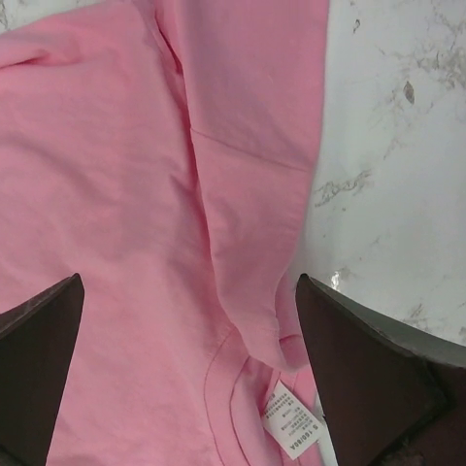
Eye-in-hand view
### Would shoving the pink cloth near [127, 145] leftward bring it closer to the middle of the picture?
no

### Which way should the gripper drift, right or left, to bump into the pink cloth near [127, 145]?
left

